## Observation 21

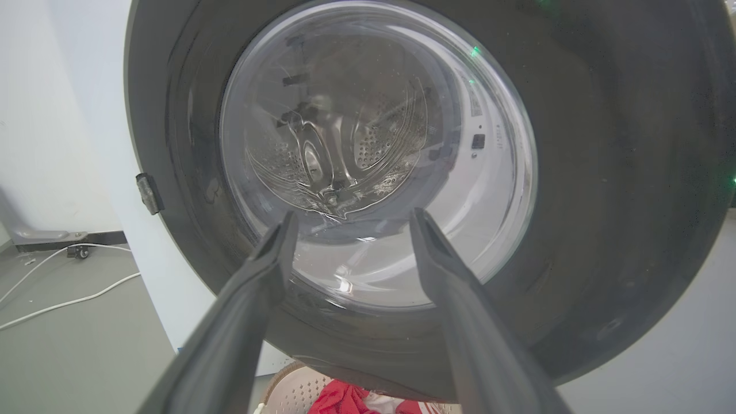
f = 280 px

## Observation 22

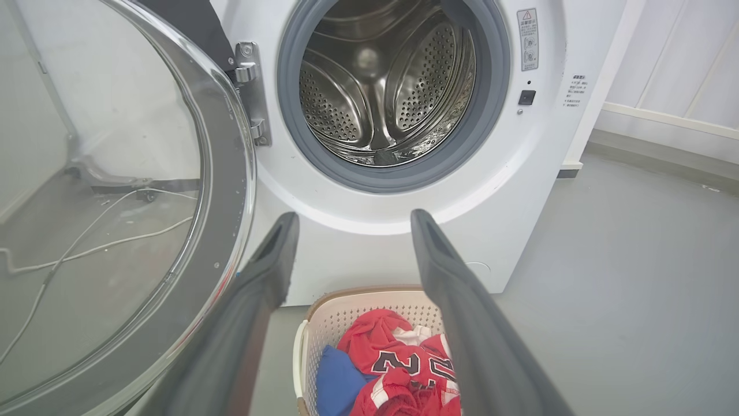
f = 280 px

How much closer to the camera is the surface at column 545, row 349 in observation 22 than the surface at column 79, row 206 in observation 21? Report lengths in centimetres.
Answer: 28.7
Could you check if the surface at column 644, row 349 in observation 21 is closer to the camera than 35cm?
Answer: no
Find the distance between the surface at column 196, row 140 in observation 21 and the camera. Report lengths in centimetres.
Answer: 31.9
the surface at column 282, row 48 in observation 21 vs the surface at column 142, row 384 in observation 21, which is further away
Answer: surface at column 142, row 384 in observation 21
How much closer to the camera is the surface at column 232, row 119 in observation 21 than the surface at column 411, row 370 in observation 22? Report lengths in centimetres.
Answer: 11.1
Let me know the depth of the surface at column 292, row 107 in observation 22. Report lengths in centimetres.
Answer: 41.3
